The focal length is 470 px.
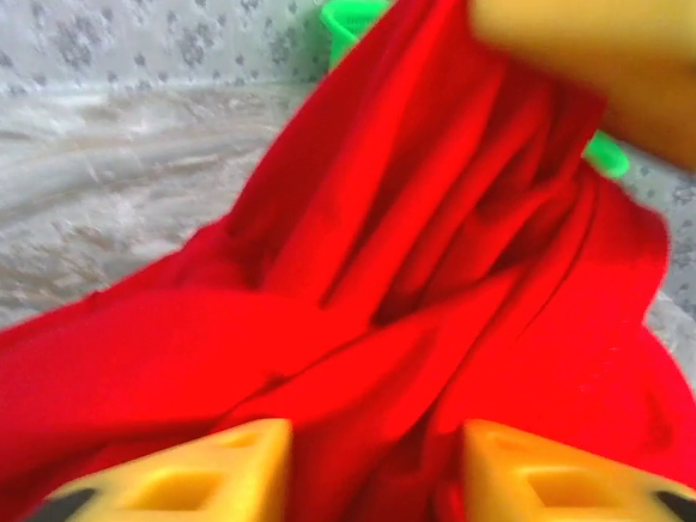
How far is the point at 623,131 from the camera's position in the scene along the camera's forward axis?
83mm

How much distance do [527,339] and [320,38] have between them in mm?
615

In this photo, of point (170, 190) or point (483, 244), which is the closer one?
point (483, 244)

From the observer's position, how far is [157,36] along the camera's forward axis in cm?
48.2

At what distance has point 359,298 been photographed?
3.26 inches

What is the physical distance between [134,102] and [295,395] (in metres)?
0.465

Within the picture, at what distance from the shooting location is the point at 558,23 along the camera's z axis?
2.51 inches

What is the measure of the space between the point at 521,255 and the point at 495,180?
1.4 cm

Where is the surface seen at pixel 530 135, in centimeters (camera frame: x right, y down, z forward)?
(3.0, -2.0, 7.6)

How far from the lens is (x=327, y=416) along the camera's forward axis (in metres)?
0.085

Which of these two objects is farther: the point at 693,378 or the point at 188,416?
the point at 693,378

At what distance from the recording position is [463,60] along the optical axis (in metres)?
0.077

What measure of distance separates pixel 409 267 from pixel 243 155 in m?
0.419

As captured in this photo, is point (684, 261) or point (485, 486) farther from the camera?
point (684, 261)

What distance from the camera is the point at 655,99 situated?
2.60 inches

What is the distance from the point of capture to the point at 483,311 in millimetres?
79

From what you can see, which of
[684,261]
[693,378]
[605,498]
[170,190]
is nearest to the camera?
[605,498]

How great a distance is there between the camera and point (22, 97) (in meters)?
0.418

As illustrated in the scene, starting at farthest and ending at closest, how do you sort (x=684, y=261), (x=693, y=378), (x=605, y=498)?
1. (x=684, y=261)
2. (x=693, y=378)
3. (x=605, y=498)

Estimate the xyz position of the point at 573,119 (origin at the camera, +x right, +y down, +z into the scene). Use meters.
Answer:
(0.038, -0.024, 0.078)

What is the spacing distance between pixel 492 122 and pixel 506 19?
0.050 ft

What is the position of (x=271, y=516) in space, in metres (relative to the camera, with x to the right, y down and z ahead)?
(-0.013, 0.044, 0.079)
